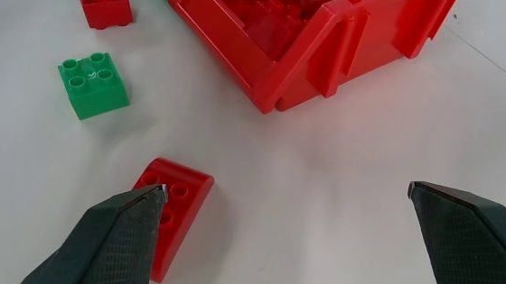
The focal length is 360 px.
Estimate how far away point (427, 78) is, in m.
0.285
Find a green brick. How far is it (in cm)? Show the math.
Location: (92, 81)
Opposite edges: (85, 58), (103, 112)
Size in the image = sqrt((103 - 85)**2 + (112 - 58)**2) = 57 px
True size ~ 3.6 cm
Distance = focal length * true size / size in the image = 360 * 3.6 / 57 = 22.7 cm
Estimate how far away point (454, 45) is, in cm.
31.5
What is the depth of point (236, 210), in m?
0.204
